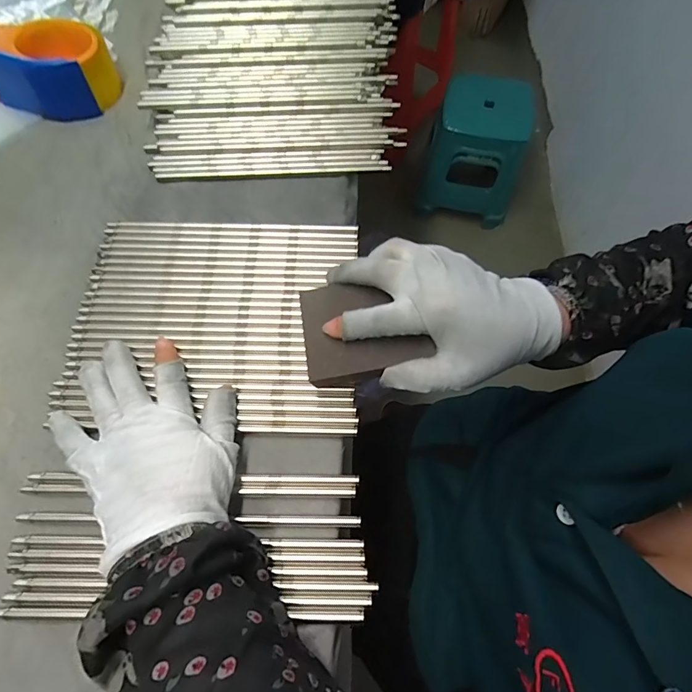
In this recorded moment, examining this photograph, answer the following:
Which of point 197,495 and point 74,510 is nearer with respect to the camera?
point 197,495

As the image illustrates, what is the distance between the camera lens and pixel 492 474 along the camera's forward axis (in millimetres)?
328

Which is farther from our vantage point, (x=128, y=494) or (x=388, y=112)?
(x=388, y=112)

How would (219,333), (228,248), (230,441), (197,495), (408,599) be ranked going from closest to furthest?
(197,495)
(230,441)
(219,333)
(228,248)
(408,599)

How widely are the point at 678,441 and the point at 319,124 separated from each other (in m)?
0.393

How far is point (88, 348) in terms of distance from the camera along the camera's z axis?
322mm

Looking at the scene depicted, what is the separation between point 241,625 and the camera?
199mm

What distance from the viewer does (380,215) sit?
135.2 cm

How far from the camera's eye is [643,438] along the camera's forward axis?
0.680 ft

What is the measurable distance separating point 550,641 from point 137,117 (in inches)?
21.60

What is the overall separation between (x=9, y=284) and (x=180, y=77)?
0.269 meters

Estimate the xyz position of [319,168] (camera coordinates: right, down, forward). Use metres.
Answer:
(-0.026, -0.173, 0.403)

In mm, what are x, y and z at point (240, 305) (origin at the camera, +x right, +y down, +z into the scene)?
(-87, -33, 337)

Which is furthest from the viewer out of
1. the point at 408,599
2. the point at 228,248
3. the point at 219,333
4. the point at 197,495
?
the point at 408,599

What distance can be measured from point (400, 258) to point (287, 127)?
23.5 cm

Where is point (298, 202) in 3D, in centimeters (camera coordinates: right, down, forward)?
(-4.6, -13.6, 39.1)

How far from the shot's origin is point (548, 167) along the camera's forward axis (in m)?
1.346

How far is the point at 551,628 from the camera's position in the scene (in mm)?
199

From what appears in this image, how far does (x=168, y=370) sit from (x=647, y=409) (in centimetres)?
29.7

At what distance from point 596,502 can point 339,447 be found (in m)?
0.157

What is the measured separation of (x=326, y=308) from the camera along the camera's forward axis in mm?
290

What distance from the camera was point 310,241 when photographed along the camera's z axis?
36.3cm

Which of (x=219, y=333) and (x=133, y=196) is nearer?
(x=219, y=333)
